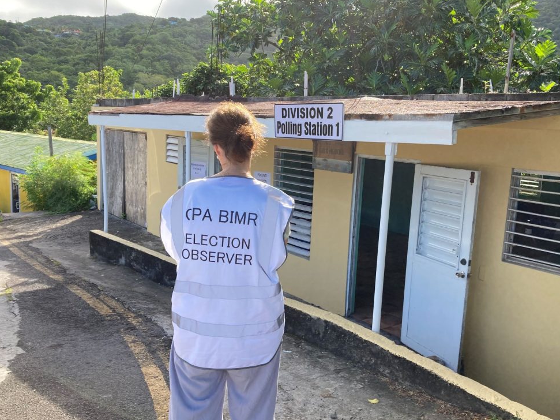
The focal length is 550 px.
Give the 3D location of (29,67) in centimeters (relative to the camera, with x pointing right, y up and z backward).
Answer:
(-1964, 1121, -4367)

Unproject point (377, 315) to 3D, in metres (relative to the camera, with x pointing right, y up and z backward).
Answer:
(0.82, -0.89, -4.68)

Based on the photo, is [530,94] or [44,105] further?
[44,105]

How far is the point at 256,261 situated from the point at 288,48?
16.5 m

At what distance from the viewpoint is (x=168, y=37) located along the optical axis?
39112 millimetres

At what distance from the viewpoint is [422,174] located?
208 inches

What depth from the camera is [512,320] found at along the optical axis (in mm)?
4789

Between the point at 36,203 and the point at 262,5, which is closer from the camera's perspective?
the point at 36,203

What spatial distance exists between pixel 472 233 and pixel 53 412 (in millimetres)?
3534

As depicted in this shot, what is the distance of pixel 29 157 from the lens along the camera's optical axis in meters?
18.5

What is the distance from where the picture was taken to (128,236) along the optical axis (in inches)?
426

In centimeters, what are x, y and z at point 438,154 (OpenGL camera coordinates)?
(150, 52, -523)

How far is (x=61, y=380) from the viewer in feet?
13.4

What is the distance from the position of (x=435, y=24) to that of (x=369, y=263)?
814 centimetres

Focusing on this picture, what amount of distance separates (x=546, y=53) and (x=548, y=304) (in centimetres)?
923

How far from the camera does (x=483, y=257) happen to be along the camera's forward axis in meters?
4.97

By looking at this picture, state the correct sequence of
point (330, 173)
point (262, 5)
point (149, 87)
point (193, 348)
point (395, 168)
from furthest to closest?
point (149, 87), point (262, 5), point (395, 168), point (330, 173), point (193, 348)

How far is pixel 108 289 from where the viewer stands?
6.56 metres

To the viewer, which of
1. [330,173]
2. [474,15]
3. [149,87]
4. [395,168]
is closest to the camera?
[330,173]

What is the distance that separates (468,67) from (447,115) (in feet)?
39.3

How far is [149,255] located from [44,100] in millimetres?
33251

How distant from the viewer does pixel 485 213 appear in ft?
16.1

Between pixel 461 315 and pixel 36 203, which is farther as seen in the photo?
pixel 36 203
